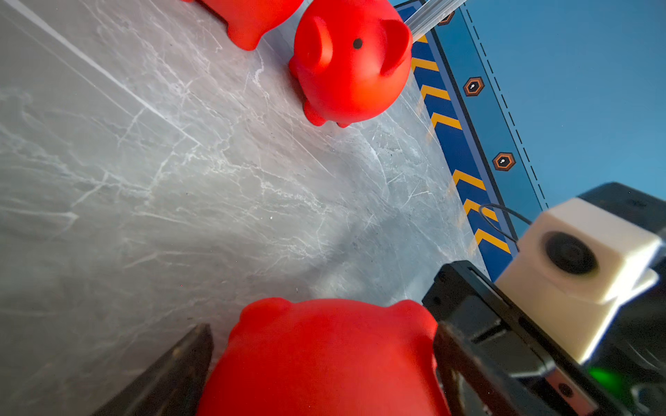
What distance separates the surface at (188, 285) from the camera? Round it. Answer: 5 inches
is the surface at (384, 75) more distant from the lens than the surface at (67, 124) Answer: yes
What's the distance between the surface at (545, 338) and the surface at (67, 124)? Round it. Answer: 11 inches
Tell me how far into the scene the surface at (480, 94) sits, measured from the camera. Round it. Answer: 24 inches
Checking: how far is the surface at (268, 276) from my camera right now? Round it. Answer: 6 inches
